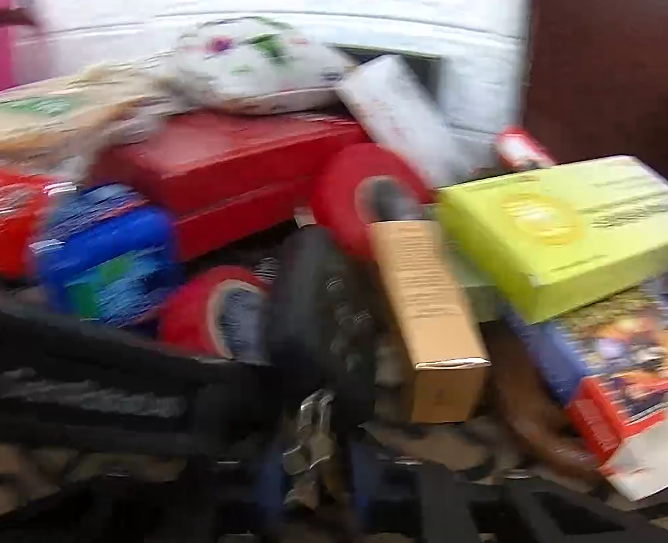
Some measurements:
The surface at [351, 402] and the surface at [418, 266]: which is further from the camera?
Answer:
The farther one is the surface at [418, 266].
The surface at [351, 402] is how far from the surface at [592, 193]?
Answer:
Roughly 0.143 meters in a straight line.
Is it the surface at [514, 73] or the surface at [172, 155] that's farther from the camera?
Answer:
I think the surface at [514, 73].
